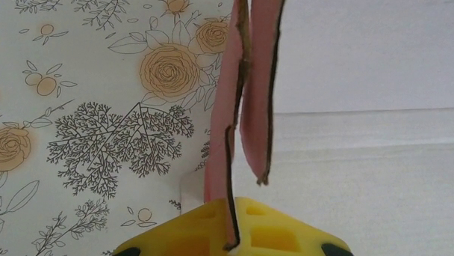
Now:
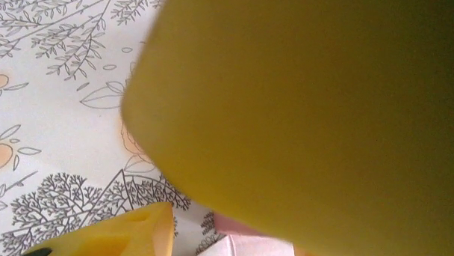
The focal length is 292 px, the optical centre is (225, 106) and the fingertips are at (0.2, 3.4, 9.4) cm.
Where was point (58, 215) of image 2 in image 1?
[89, 132]
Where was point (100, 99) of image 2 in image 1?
[124, 46]
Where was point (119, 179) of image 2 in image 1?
[137, 109]
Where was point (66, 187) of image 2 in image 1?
[95, 113]
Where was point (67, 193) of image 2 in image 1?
[96, 117]
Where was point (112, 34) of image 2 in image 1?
out of view
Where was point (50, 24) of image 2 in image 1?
out of view
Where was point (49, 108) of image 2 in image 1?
[84, 52]
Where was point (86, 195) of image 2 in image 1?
[110, 120]
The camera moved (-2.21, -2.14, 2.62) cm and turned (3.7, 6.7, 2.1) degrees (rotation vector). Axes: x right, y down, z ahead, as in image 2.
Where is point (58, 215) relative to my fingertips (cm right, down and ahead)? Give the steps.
Match in image 1: (89, 132)
Lens distortion: small
With the camera's turn undone = (89, 132) rotated by (-3.7, -6.7, -2.1) degrees = (45, 160)
Disparity in y = 160 - 215 = -55 px
Pixels from centre = 160 - 106 = 54 px
Depth = (focal length × move down - pixels from centre × move ahead) / disparity = (292 × (-2.14) - 54 × 2.62) / (-55) = (-624.88 - 141.48) / (-55) = -766.36 / (-55) = 13.9 cm
Right of the camera = (x - centre x) × depth / focal length = (58 - 225) × 13.9 / 292 = -7.9 cm
Down from the camera = (y - centre y) × depth / focal length = (215 - 106) × 13.9 / 292 = 5.2 cm
From the fingertips = (right, down, depth) - fingertips = (-7.9, 5.2, 13.9) - (0.2, 3.4, 9.4) = (-8.1, 1.8, 4.5) cm
Would closing now pinch that exact spot? no
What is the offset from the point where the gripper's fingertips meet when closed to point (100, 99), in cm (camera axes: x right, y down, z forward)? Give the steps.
Match in image 1: (124, 46)
Lens distortion: small
With the camera's turn undone = (124, 46) rotated by (-3.7, -6.7, -2.1) degrees = (83, 67)
Disparity in y = 67 - 99 = -32 px
Pixels from centre = 67 - 106 = -39 px
Depth = (focal length × move down - pixels from centre × move ahead) / disparity = (292 × (-2.14) - (-39) × 2.62) / (-32) = (-624.88 - (-102.18)) / (-32) = -522.7 / (-32) = 16.3 cm
Right of the camera = (x - centre x) × depth / focal length = (100 - 225) × 16.3 / 292 = -7.0 cm
Down from the camera = (y - centre y) × depth / focal length = (99 - 106) × 16.3 / 292 = -0.4 cm
From the fingertips = (right, down, depth) - fingertips = (-7.0, -0.4, 16.3) - (0.2, 3.4, 9.4) = (-7.2, -3.8, 6.9) cm
Would closing now pinch that exact spot? no
